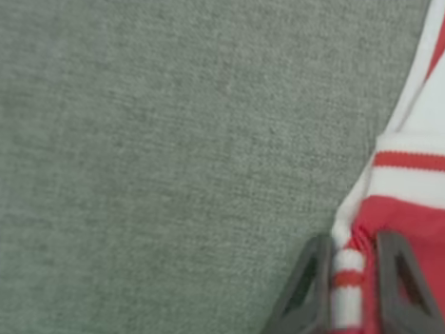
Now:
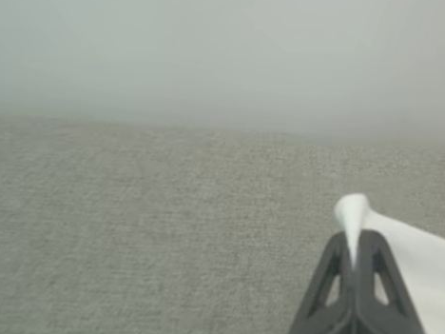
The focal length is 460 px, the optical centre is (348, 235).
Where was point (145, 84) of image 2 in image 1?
out of view
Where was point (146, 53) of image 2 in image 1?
out of view
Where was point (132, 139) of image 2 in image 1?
out of view
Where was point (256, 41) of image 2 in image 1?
out of view
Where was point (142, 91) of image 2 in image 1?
out of view
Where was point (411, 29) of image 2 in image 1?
out of view
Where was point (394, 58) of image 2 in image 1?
out of view
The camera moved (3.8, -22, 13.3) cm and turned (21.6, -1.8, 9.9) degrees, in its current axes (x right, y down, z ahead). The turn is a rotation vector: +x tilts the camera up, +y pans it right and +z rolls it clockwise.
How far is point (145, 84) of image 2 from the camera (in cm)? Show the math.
Same point in image 1: out of view, so can't triangulate
Depth ≈ 35.9 cm
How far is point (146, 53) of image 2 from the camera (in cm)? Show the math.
Same point in image 1: out of view, so can't triangulate
Depth ≈ 34.2 cm
